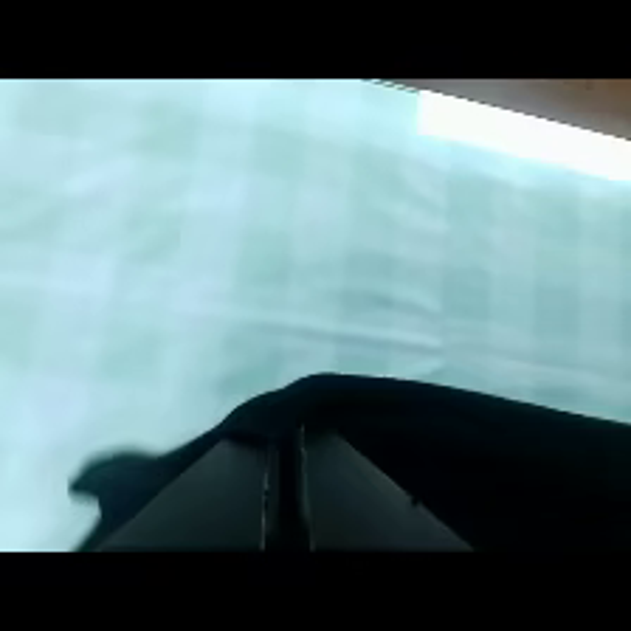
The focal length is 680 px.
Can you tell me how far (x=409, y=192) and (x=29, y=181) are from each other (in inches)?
10.50

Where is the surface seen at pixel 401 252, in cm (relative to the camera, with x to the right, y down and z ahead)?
(7.9, -5.4, 49.5)

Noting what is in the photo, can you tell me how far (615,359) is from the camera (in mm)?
525

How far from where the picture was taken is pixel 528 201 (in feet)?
1.75

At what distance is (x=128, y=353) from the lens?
426mm

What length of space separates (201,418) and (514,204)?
11.62 inches

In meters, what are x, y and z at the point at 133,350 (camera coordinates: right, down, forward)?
(-0.101, 0.015, 0.428)

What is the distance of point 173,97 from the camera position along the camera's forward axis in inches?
18.62

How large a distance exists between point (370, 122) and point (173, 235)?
177 mm

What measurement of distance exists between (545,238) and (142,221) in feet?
1.01

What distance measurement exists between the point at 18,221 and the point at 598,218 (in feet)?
1.44

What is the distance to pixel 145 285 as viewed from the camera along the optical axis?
17.31 inches

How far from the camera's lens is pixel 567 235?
1.762 ft

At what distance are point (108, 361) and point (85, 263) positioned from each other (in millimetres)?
66

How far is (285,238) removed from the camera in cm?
47.3

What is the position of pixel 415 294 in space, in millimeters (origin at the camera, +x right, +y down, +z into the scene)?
(88, -23, 491)

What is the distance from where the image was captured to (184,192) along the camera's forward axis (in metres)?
0.46

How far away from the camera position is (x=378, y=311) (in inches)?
18.90
